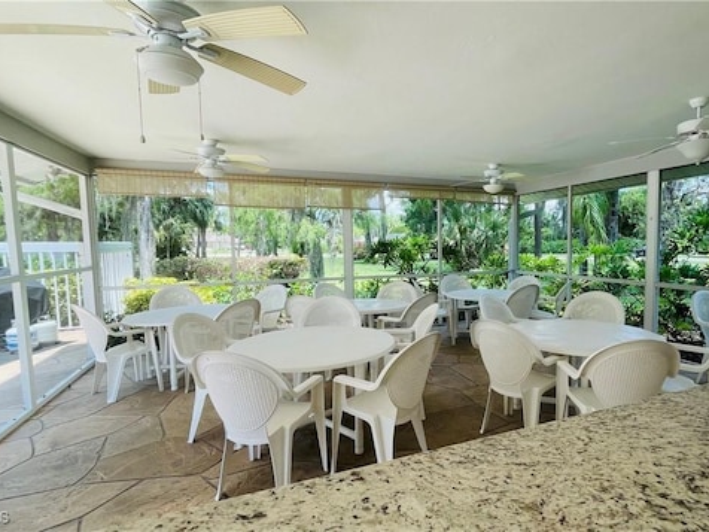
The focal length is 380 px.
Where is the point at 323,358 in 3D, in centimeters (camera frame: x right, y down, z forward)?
(-16, 53, 223)

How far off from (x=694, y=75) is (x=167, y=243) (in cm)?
550

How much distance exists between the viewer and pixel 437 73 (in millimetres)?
2220

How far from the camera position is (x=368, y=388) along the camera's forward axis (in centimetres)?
195

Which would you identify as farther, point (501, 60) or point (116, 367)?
point (116, 367)

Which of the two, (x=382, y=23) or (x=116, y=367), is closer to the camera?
(x=382, y=23)

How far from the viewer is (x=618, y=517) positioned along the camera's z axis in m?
0.53

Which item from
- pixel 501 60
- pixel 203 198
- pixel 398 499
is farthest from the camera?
pixel 203 198

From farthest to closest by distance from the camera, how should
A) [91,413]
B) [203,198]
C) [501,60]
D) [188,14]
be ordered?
1. [203,198]
2. [91,413]
3. [501,60]
4. [188,14]

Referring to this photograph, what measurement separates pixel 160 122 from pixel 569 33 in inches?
122

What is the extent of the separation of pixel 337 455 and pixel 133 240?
13.4 feet

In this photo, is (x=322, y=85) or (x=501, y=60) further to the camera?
(x=322, y=85)

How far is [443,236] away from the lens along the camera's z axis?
6.20 metres

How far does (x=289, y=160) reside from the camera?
15.7 feet

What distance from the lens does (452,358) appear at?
4.34 metres

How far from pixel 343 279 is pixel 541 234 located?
132 inches

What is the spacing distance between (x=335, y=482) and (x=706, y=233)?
495 cm

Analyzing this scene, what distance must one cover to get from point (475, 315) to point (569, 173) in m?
2.55

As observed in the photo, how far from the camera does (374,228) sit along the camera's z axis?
5.93 metres

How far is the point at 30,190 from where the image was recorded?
4061 mm

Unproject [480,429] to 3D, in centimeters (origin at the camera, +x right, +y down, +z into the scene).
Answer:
(91, 117, 262)

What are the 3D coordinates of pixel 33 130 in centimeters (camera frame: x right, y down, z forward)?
(-272, -116, 365)

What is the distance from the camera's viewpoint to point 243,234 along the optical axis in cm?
541
